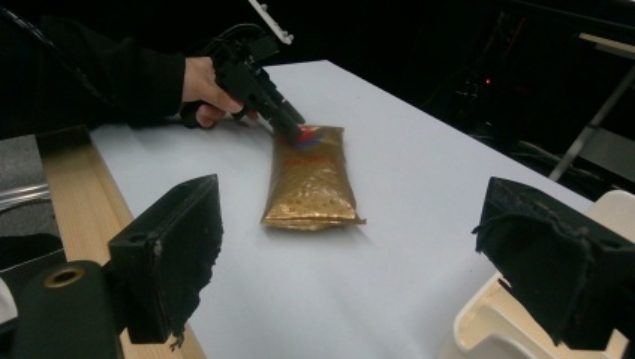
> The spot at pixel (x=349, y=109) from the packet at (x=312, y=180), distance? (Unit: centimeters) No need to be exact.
Around 25cm, point to point.
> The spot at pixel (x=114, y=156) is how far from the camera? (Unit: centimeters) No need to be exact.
36cm.
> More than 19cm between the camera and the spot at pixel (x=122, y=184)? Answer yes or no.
Yes.
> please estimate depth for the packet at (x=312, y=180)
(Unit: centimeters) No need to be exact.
Roughly 33cm from the viewpoint.
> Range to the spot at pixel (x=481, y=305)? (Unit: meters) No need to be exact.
The spot at pixel (x=481, y=305) sits about 0.20m away.
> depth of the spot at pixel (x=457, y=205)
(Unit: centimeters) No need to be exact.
38cm, roughly.
